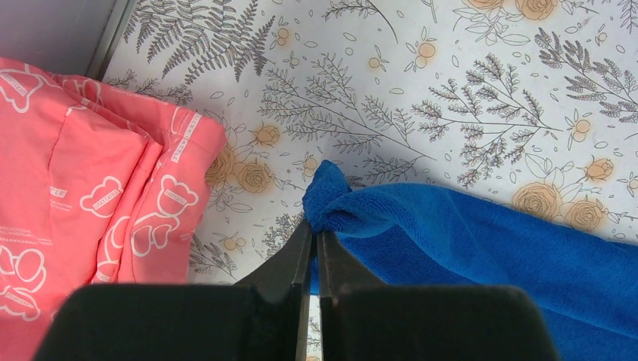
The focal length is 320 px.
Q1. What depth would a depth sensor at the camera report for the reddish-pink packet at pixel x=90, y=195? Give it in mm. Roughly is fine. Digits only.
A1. 223

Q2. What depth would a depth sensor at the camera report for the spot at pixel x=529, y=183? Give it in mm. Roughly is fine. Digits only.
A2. 266

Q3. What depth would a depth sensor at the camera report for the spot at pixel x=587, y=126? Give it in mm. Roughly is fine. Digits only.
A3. 256

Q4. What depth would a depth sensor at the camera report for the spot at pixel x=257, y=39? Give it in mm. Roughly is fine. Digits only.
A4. 267

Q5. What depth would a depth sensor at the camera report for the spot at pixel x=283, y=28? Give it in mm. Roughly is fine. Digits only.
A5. 264

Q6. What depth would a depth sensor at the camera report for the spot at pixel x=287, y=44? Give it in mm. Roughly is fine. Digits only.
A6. 266

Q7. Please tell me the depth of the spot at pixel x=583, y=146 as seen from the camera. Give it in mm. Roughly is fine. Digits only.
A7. 258

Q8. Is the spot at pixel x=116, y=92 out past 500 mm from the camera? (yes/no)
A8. no

